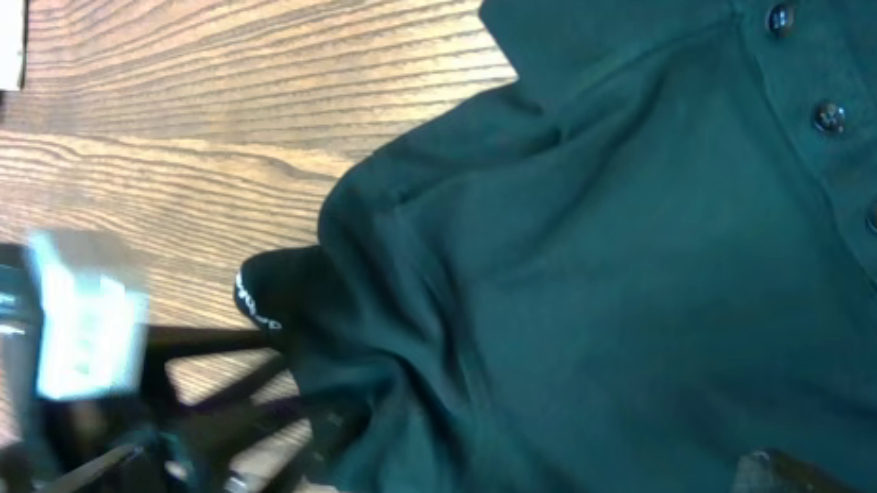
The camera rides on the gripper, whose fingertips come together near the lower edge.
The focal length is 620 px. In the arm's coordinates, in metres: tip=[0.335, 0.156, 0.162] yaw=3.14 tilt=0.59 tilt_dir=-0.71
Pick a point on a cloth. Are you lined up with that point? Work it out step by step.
Cloth: pixel (688, 263)
Going straight down, the gripper lands at: (642, 319)
Error right in the image ≈ 0.017 m
Error up in the image ≈ 0.024 m
Image right, in the arm's axes = (cos(yaw), sin(yaw)) = (cos(3.14), sin(3.14)) = (-1.000, 0.002)
Image up, in the arm's axes = (-sin(yaw), cos(yaw)) = (-0.002, -1.000)
Move = error right × image right + error up × image up = 0.017 × (-1.000, 0.002) + 0.024 × (-0.002, -1.000) = (-0.017, -0.024) m
Goal = tip + move = (0.335, 0.156) + (-0.017, -0.024) = (0.318, 0.132) m
Distance to move = √((-0.017)² + (-0.024)²) = 0.029 m
Lined up (within 0.02 m)? 0.029 ≥ 0.02, so no
